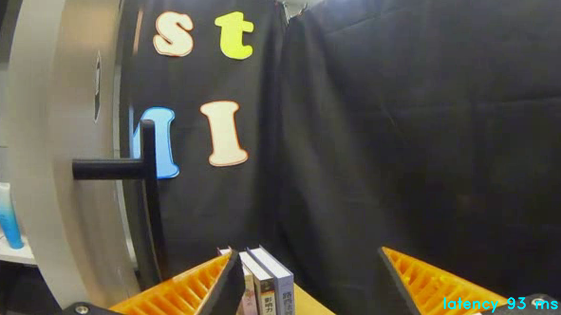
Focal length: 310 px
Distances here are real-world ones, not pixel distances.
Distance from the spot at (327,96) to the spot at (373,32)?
0.36 m
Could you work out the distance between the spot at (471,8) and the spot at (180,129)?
1.19 m
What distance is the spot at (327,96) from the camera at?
1.26 m
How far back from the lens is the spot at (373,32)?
1.03 m
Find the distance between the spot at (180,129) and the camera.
1.27 m
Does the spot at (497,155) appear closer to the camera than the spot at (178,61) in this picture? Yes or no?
yes
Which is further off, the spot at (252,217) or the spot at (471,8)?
the spot at (252,217)
